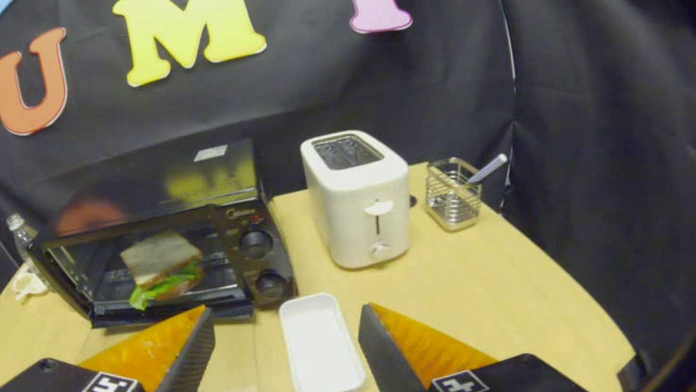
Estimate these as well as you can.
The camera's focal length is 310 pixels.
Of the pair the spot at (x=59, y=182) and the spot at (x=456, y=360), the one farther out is the spot at (x=59, y=182).
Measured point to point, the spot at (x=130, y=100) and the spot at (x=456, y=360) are 82.3 cm apart.
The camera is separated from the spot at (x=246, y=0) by 55.2 cm.
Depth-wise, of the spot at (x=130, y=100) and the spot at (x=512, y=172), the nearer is the spot at (x=130, y=100).
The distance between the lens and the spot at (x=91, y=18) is 42.7 cm.
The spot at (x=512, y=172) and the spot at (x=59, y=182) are 146.1 cm apart.
